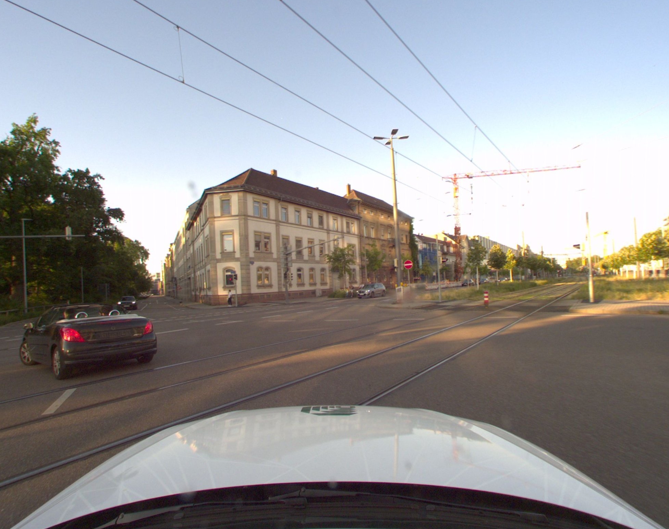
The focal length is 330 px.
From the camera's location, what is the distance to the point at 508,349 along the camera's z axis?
682 cm

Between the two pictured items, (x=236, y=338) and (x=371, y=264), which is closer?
(x=236, y=338)

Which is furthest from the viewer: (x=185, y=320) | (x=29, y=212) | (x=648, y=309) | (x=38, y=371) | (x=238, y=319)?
(x=29, y=212)

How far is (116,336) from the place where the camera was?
19.9ft

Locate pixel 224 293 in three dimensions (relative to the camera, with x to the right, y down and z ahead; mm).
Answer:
(-11828, 3108, 34960)

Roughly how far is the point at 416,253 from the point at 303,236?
3507 cm

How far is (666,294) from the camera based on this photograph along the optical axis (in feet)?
58.6

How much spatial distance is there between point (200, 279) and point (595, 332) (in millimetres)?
45199

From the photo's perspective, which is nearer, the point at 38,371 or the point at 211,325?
the point at 38,371

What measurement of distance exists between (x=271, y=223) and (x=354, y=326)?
2854 cm

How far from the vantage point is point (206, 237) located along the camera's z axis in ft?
124

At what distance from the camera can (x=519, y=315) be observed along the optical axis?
1274cm

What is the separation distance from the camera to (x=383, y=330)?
10.3 metres

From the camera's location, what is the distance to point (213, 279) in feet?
115

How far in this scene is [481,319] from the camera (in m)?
12.1

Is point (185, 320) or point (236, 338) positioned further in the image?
point (185, 320)

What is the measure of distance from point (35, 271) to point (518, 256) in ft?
201

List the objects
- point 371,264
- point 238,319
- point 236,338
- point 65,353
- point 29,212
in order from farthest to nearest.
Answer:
point 371,264
point 29,212
point 238,319
point 236,338
point 65,353

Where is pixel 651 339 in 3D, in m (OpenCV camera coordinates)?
(7.00, 1.64, 7.55)

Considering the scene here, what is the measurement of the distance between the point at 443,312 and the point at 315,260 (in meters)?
30.6

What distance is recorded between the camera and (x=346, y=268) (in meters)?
43.5

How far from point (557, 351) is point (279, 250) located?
34.4m

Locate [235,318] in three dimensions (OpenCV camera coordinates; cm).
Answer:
(-547, 295, 1790)
